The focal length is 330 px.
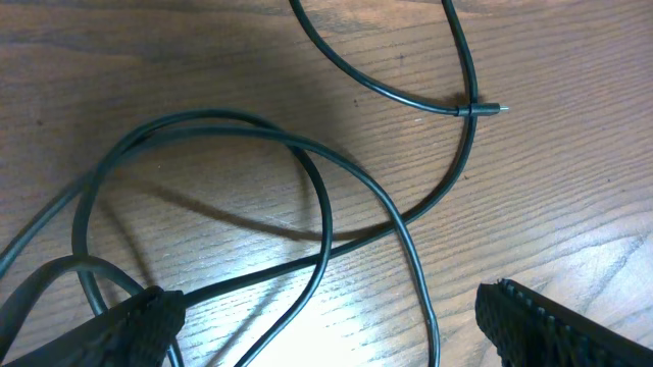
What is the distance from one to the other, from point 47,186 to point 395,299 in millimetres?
173

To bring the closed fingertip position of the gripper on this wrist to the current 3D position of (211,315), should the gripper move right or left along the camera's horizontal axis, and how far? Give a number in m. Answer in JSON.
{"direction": "left", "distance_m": 0.054}

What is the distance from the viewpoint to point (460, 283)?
0.659 feet

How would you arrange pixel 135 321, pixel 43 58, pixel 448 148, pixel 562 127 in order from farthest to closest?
pixel 562 127, pixel 448 148, pixel 43 58, pixel 135 321

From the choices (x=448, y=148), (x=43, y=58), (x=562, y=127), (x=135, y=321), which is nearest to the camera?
(x=135, y=321)

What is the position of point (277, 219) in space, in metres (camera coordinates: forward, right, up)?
(0.164, -0.026, -0.017)

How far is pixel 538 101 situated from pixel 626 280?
161mm

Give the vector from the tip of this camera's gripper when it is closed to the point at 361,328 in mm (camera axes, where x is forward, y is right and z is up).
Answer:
(85, 19, -45)

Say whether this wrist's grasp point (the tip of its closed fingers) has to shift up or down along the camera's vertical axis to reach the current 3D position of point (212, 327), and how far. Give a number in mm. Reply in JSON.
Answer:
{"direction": "down", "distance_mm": 34}

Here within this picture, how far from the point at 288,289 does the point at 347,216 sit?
0.156ft

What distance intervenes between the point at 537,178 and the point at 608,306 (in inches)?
4.79

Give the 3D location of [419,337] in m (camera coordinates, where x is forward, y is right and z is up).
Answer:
(0.193, 0.053, -0.090)

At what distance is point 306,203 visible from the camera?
0.168 metres

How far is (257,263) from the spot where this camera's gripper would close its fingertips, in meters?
0.074

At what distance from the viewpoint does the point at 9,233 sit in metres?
0.129

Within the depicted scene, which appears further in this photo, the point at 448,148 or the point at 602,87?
the point at 602,87

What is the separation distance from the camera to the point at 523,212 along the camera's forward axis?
216 millimetres

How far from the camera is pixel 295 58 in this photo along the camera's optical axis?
0.164 m

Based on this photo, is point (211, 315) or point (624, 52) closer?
point (211, 315)

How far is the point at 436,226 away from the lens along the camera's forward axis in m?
0.194

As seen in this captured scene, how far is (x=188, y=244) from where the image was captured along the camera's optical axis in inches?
5.93

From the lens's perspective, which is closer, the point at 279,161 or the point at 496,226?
the point at 279,161

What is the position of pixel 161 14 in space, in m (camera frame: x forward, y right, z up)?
(0.145, -0.074, 0.075)

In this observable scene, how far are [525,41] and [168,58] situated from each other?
21.3 centimetres

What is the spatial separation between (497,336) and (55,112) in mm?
176

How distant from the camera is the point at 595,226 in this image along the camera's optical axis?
0.239m

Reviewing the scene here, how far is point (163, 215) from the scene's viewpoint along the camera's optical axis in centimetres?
14.7
